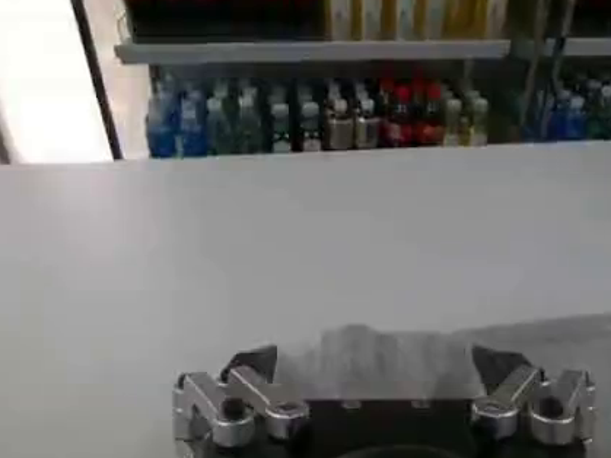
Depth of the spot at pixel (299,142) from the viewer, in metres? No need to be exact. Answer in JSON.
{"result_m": 1.23}
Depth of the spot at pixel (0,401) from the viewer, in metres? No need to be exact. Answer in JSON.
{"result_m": 0.21}
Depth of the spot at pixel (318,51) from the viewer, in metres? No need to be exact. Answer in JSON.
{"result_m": 1.08}
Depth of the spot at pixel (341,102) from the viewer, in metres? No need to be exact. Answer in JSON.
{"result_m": 1.19}
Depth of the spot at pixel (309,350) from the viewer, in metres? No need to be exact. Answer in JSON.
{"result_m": 0.23}
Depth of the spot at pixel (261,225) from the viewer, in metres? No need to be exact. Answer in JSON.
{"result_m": 0.33}
